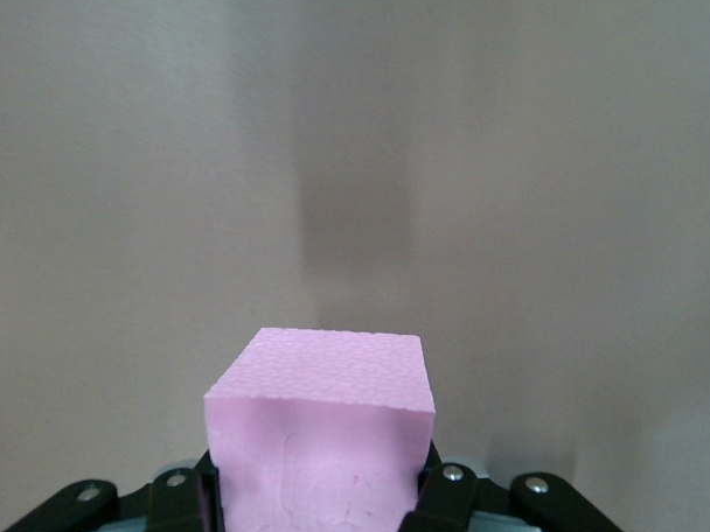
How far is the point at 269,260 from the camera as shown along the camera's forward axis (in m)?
0.26

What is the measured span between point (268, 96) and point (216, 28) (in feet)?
0.14

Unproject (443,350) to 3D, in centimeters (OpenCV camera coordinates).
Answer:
(5.5, 5.3, 28.1)

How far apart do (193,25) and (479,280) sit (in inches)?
8.27

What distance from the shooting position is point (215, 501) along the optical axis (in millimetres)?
122

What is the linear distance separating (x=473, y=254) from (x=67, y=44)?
0.24 m

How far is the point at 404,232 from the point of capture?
0.26m

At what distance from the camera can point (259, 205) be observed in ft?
0.83

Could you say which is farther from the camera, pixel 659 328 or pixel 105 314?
pixel 659 328

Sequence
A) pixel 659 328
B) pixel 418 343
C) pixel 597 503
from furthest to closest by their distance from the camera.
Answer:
pixel 597 503
pixel 659 328
pixel 418 343

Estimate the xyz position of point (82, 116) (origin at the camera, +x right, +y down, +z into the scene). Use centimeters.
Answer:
(-14.2, -7.8, 23.3)

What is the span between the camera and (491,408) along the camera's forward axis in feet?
0.96

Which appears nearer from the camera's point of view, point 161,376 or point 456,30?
point 456,30

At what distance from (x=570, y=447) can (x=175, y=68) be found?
338 mm

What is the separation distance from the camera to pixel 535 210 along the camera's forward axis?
0.27 meters

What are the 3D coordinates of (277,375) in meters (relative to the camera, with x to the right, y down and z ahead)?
(-0.021, 0.030, 0.125)

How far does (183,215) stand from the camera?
24.9 centimetres

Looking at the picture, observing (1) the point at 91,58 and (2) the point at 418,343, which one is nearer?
(2) the point at 418,343

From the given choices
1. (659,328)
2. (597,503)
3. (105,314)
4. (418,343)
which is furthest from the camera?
(597,503)

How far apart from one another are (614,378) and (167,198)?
0.987 ft

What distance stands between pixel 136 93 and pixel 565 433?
1.096 feet

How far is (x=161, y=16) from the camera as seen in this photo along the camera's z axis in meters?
0.23

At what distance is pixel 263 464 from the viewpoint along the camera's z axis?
115 mm
